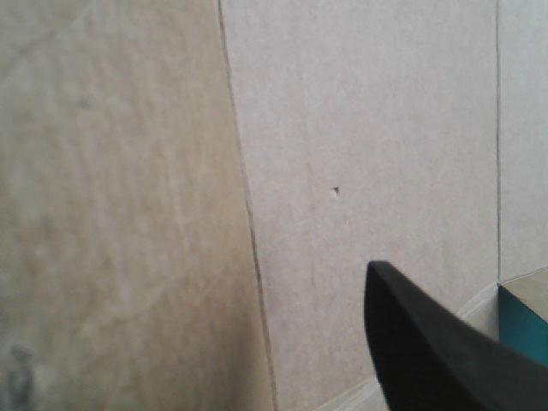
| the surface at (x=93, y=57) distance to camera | 11.0cm |
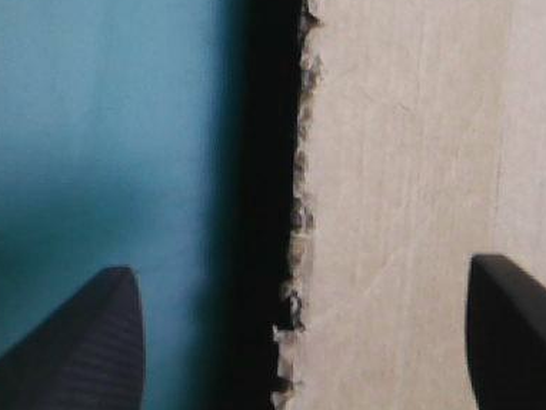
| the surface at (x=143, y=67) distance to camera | 16.8cm |
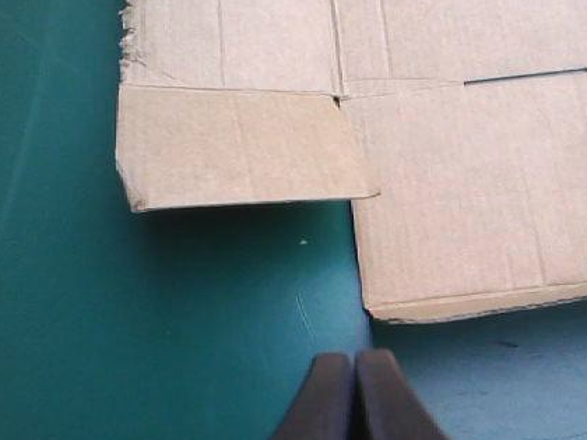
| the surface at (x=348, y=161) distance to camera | 29.0cm |
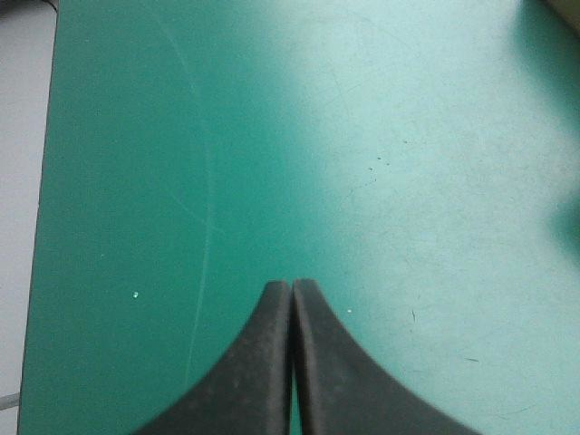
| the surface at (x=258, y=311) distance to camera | 9.8cm |
